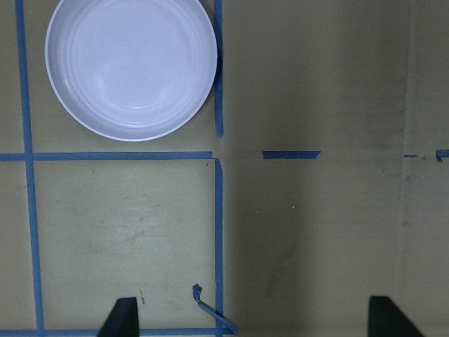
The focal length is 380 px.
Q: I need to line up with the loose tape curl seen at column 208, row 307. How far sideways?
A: left by 4 cm
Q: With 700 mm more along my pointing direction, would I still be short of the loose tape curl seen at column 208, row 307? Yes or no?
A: no
